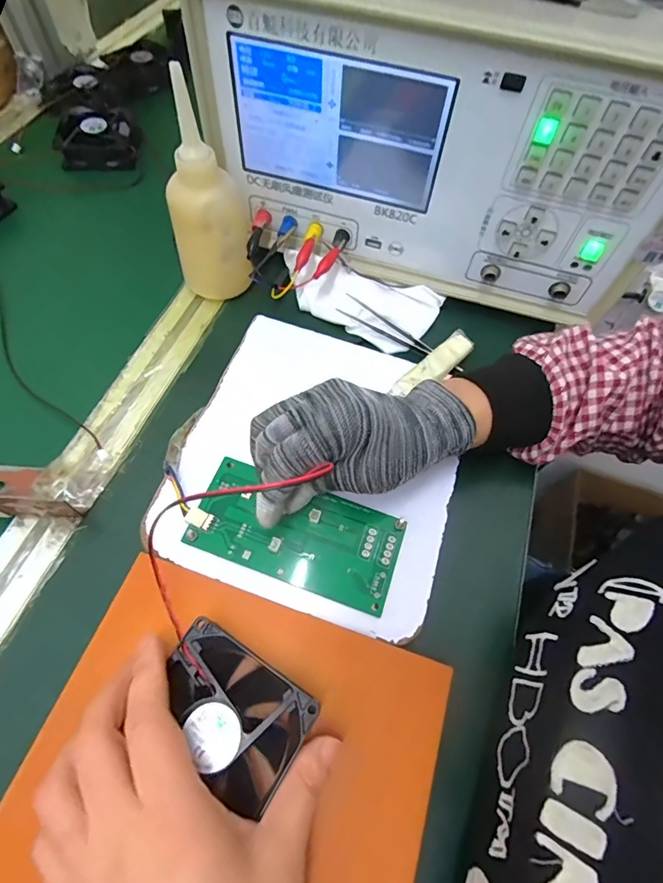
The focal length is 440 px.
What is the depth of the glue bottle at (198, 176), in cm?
35.3
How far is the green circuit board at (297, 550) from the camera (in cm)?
28.9
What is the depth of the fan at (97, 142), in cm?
49.4
